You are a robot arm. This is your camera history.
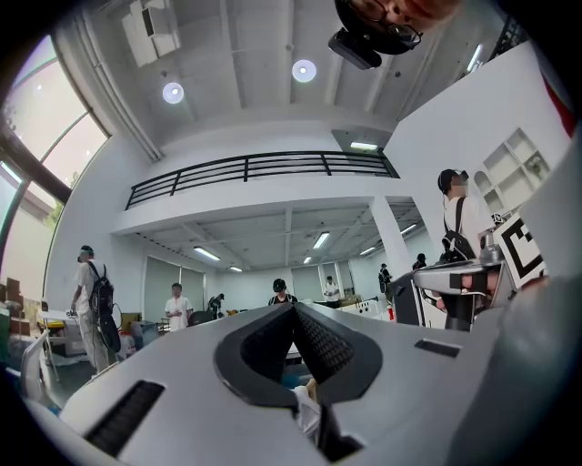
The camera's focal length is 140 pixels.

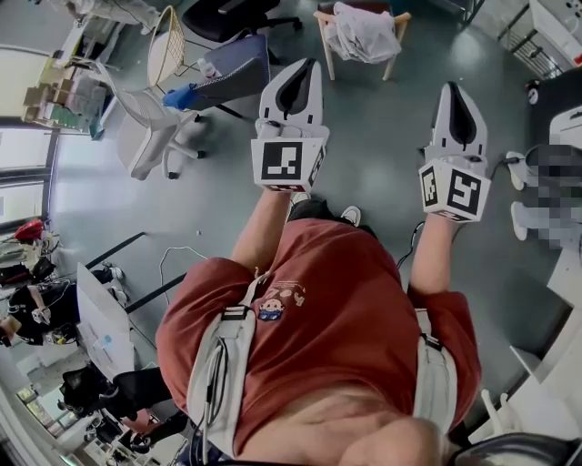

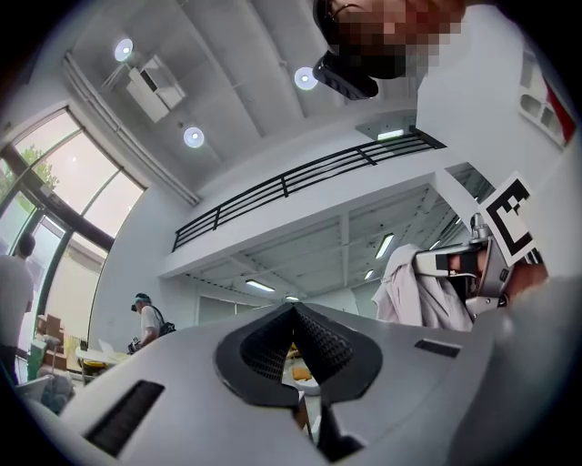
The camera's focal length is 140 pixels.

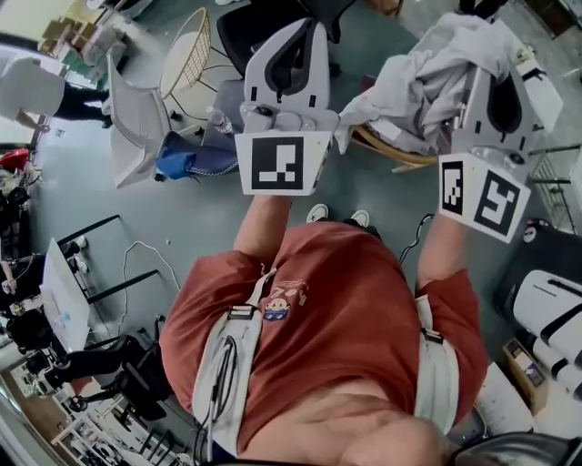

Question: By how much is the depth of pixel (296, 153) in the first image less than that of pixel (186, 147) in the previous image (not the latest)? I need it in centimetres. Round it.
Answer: 50

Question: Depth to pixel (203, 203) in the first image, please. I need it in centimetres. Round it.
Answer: 189

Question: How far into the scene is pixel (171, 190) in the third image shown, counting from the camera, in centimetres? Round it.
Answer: 311

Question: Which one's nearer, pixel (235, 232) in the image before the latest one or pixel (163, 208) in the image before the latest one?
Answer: pixel (235, 232) in the image before the latest one

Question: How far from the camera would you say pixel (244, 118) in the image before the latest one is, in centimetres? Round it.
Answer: 294

